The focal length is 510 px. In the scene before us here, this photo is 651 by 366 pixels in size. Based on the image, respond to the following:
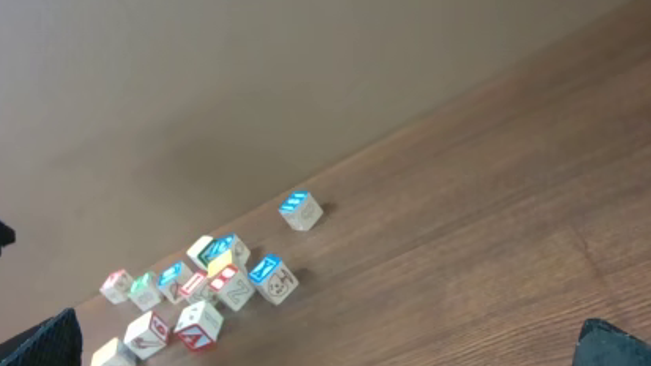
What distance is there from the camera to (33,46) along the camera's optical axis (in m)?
0.588

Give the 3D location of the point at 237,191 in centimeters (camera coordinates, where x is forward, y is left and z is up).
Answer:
(68.0, 11.7, -1.1)

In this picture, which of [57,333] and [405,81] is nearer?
[57,333]

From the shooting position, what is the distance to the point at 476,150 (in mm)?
486

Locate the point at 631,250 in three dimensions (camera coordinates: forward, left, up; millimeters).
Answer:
(303, -181, -40)

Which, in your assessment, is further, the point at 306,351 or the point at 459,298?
the point at 306,351

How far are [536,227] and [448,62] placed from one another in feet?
0.930

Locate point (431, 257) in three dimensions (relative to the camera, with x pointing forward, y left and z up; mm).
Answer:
(403, -83, -58)

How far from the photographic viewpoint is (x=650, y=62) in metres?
0.440

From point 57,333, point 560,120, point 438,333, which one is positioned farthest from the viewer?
point 560,120

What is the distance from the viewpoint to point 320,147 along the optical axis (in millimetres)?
645

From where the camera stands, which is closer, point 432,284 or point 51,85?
point 432,284

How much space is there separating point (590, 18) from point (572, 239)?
0.341 m

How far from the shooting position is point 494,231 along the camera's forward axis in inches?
15.14

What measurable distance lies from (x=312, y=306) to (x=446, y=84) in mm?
315

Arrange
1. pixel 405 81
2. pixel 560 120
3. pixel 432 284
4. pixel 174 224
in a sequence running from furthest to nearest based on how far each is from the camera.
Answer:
pixel 174 224 > pixel 405 81 > pixel 560 120 > pixel 432 284

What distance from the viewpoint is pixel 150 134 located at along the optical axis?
2.105 feet

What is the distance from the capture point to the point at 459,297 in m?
0.353

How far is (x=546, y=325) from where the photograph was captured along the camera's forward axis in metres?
0.298

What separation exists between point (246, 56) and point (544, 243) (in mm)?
390

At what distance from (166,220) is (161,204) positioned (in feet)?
0.084

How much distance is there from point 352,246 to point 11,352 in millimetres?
409

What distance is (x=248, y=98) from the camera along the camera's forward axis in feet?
2.021
